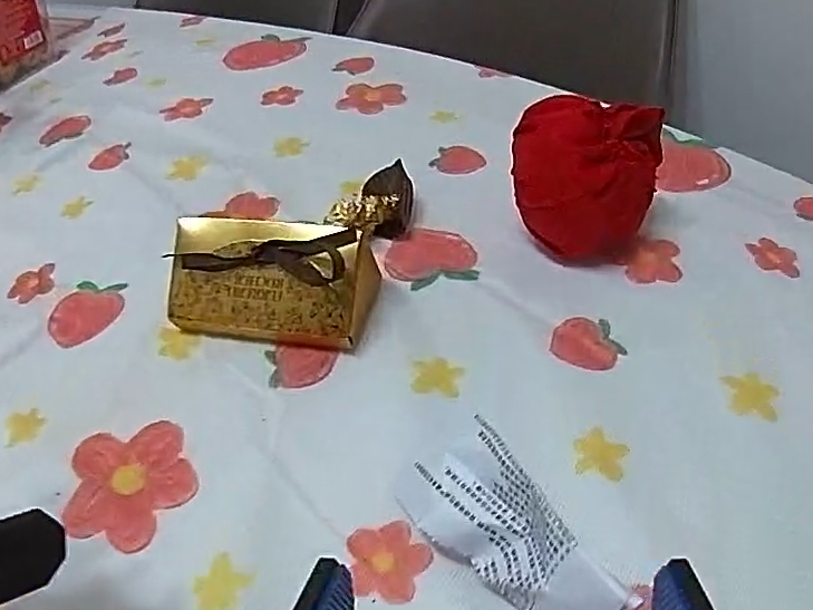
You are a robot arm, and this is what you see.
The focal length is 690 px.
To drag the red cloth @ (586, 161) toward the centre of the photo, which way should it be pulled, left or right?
left
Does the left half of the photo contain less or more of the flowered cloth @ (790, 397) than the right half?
less
